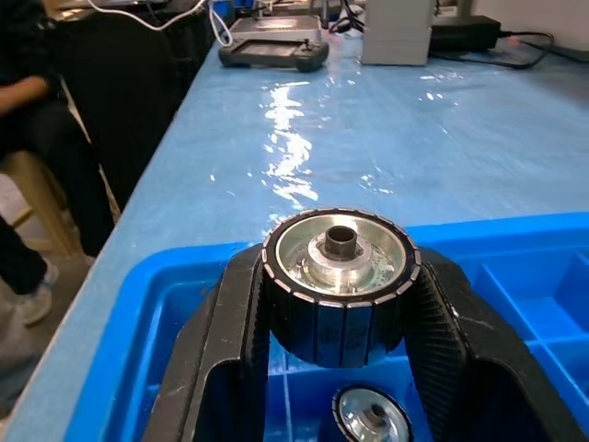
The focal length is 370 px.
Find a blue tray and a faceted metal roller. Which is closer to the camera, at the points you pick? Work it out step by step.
Blue tray: at (543, 299), depth ≈ 19.8 cm
Faceted metal roller: at (342, 267), depth ≈ 7.8 cm
Comparison: 7.8 < 19.8
Closer: faceted metal roller
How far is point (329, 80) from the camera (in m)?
0.60
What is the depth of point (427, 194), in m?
0.31
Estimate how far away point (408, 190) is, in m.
0.32
